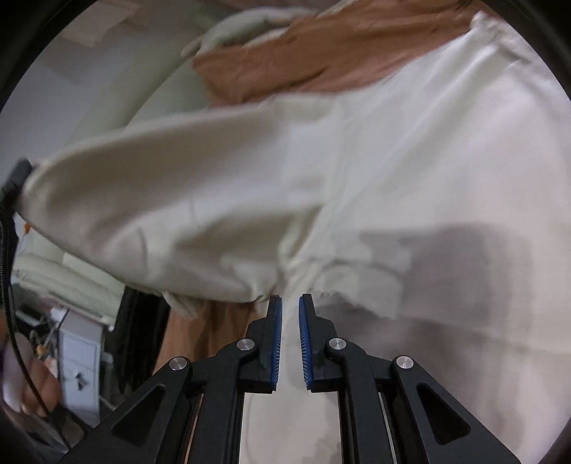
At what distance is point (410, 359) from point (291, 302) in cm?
12.5

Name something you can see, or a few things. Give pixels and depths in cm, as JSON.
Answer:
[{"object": "cream cotton jacket", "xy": [393, 161], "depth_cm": 15.0}]

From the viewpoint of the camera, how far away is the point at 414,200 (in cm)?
12.5

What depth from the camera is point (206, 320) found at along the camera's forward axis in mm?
255

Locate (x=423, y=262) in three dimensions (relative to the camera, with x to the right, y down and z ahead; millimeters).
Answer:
(75, 9, 106)

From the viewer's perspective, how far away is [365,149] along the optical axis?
0.177m

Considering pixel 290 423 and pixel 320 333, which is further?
pixel 290 423

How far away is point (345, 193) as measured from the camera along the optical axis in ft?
0.571

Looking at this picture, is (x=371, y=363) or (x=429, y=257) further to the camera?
(x=429, y=257)

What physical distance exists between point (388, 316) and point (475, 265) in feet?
0.184

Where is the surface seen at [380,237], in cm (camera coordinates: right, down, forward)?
(5.9, -0.6, 13.2)

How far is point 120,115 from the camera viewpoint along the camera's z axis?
26.00 inches

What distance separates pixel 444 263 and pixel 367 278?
4.8 centimetres

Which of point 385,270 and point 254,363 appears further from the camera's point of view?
point 385,270

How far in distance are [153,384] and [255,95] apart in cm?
65.6

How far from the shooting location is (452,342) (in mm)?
76

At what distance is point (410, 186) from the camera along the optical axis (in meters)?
0.131

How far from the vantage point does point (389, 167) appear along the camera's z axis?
0.493 feet
